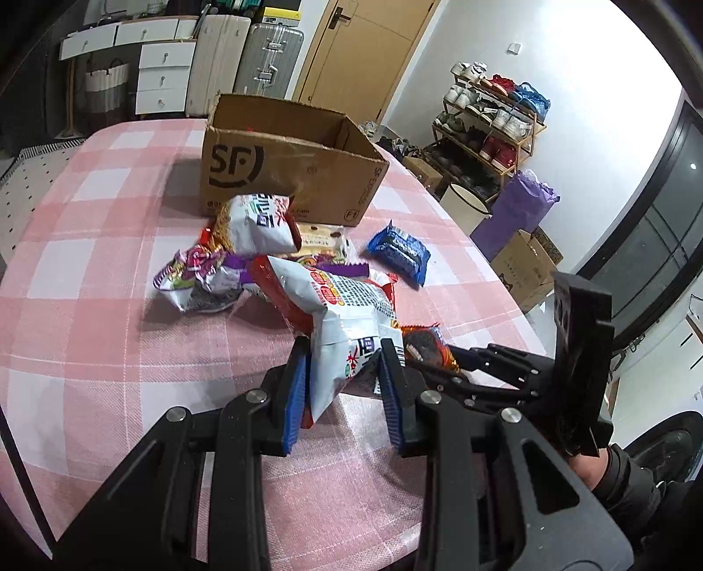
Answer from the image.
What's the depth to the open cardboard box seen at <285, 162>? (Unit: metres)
0.284 metres
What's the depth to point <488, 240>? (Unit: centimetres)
182.8 centimetres
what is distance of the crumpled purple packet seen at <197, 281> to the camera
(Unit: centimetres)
20.1 centimetres
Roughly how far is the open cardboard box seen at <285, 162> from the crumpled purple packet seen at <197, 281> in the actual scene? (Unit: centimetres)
16.7 centimetres
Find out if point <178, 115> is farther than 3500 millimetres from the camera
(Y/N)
N
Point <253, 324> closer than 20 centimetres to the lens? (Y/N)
N
